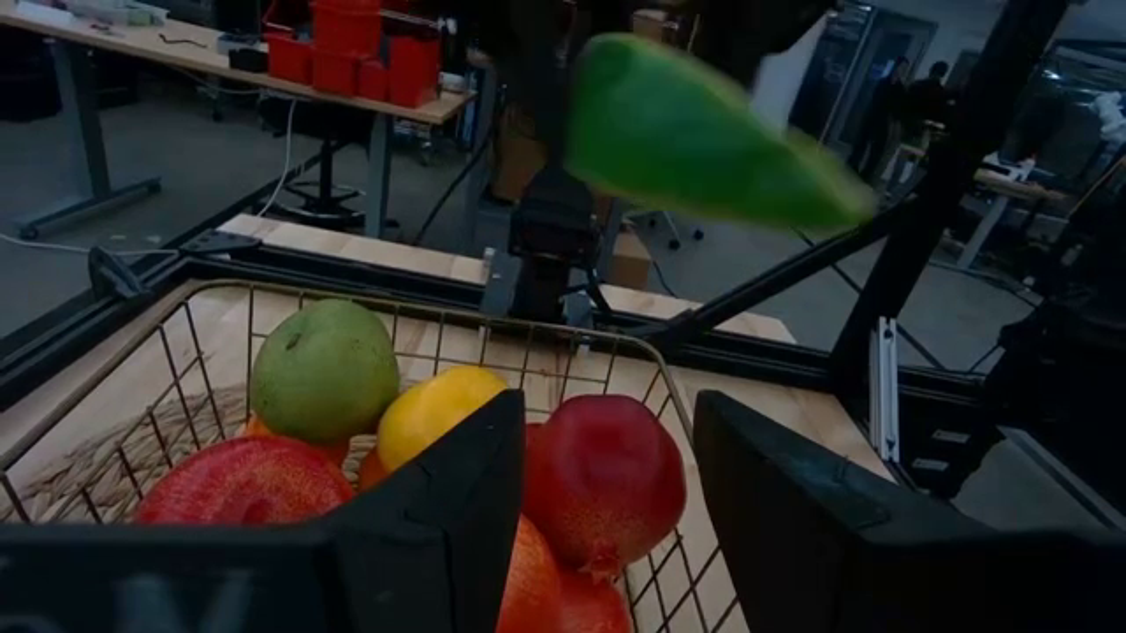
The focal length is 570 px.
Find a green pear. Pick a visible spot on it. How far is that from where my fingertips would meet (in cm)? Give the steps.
Where the fingertips would meet: at (619, 421), depth ~ 11.0 cm
Green pear: at (326, 368), depth ~ 28.4 cm
Ahead = object depth - fingertip depth = 28.4 - 11.0 = 17.4 cm
Right of the fingertips ~ -13.0 cm
Down from the fingertips ~ 0.4 cm
Distance = sqrt(ahead**2 + right**2 + down**2) = sqrt(17.4**2 + (-13.0)**2 + 0.4**2) = 21.7 cm
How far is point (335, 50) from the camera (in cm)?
190.4
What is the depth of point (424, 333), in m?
0.59
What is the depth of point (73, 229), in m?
2.24
